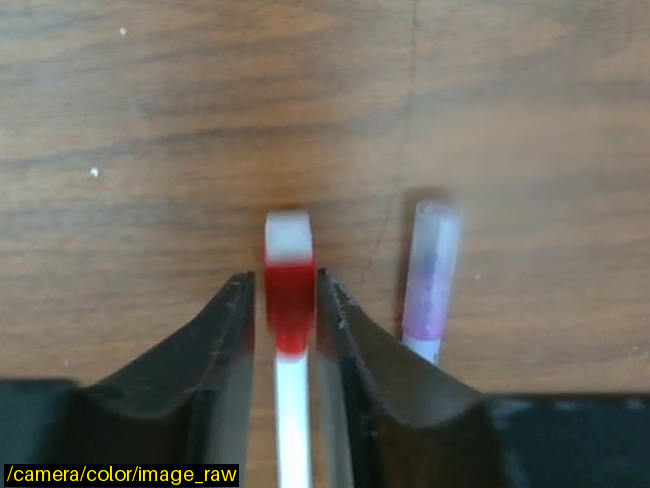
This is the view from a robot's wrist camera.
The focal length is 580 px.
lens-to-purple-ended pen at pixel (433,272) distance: 0.160 meters
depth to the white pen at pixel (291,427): 0.174 meters
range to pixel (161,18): 0.132 meters
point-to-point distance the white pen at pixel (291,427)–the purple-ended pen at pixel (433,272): 0.063 meters
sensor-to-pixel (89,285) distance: 0.162 meters
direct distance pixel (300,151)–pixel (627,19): 0.088 meters
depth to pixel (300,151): 0.151 meters
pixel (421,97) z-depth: 0.147 meters
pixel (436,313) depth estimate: 0.164 meters
